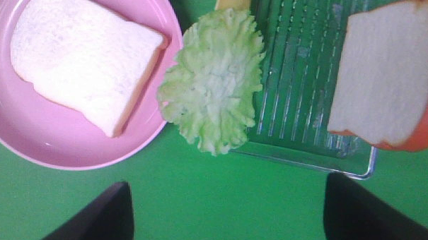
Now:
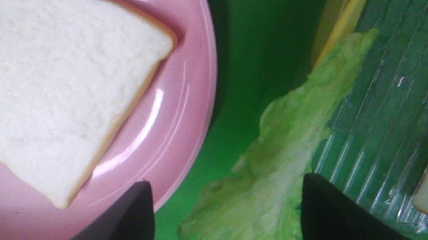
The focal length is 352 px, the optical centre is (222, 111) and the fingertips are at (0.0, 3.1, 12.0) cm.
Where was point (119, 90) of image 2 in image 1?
[138, 65]
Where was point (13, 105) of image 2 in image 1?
[87, 78]
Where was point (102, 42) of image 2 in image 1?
[128, 41]
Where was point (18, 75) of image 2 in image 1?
[89, 61]
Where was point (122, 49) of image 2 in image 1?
[138, 44]
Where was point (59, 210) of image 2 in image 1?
[109, 138]
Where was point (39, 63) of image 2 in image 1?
[99, 54]
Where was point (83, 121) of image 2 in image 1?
[120, 83]
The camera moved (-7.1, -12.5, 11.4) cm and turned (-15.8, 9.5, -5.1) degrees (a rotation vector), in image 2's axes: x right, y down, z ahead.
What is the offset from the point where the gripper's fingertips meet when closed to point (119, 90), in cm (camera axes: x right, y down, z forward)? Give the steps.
In image 1: (138, 65)
Lens distortion: small
Without the rotation = (138, 65) rotated by (15.8, -9.5, 5.1) degrees = (72, -58)
Parallax in y = -58 - 90 = -148 px
Pixels from centre = -58 - 111 = -169 px
Depth = (focal length · move down - pixels from centre · move ahead) / parallax = (352 · (-12.5) - (-169) · 11.4) / (-148) = (-4400 - (-1926.6)) / (-148) = -2473.4 / (-148) = 16.7 cm
Right of the camera = (x - centre x) · depth / focal length = (119 - 222) · 16.7 / 352 = -4.9 cm
Down from the camera = (y - centre y) · depth / focal length = (90 - 111) · 16.7 / 352 = -1.0 cm
From the fingertips = (right, down, depth) - fingertips = (-4.9, -1.0, 16.7) - (0.0, 3.1, 12.0) = (-4.9, -4.1, 4.7) cm
Between the fingers? no
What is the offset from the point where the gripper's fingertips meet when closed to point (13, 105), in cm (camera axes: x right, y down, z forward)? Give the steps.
In image 1: (87, 78)
Lens distortion: small
Without the rotation = (87, 78) rotated by (15.8, -9.5, 5.1) degrees = (10, -50)
Parallax in y = -50 - 105 = -155 px
Pixels from centre = -50 - 111 = -161 px
Depth = (focal length · move down - pixels from centre · move ahead) / parallax = (352 · (-12.5) - (-161) · 11.4) / (-155) = (-4400 - (-1835.4)) / (-155) = -2564.6 / (-155) = 16.5 cm
Right of the camera ≈ -9.6 cm
Down from the camera ≈ -0.3 cm
From the fingertips = (right, down, depth) - fingertips = (-9.6, -0.3, 16.5) - (0.0, 3.1, 12.0) = (-9.6, -3.4, 4.5) cm
Between the fingers? no
